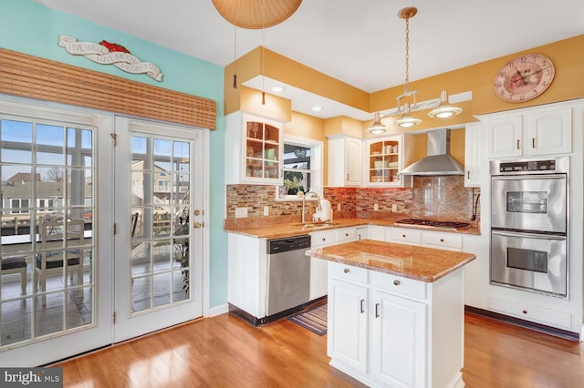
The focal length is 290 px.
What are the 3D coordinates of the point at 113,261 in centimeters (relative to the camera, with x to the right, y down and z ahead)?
(-162, 62, 261)

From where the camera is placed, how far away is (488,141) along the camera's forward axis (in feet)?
10.4

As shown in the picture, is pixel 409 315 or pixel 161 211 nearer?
pixel 409 315

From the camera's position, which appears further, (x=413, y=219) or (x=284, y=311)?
(x=413, y=219)

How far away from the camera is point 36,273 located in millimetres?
2270

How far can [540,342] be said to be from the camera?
8.67ft

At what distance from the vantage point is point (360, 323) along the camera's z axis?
198 cm

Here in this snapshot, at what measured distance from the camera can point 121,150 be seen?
2.66 m

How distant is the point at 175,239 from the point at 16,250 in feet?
3.96

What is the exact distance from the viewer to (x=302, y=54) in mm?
3061

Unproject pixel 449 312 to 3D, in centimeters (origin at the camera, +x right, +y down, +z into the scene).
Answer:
(101, 76, 185)

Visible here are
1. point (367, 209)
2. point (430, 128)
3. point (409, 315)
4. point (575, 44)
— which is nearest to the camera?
point (409, 315)

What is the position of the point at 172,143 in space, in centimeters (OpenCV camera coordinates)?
(-124, -52, 298)

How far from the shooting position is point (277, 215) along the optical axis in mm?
4000

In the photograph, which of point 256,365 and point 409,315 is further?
point 256,365

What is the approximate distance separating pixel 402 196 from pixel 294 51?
2.78 meters

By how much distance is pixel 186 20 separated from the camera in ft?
8.14

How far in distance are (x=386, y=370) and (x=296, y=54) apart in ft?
9.66

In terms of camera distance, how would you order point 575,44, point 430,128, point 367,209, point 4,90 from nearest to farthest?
point 4,90
point 575,44
point 430,128
point 367,209

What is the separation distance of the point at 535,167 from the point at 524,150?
0.63ft

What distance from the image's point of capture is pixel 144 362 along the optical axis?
2.33m

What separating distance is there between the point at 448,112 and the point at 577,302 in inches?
92.6

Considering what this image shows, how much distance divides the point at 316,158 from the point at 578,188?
3000 mm
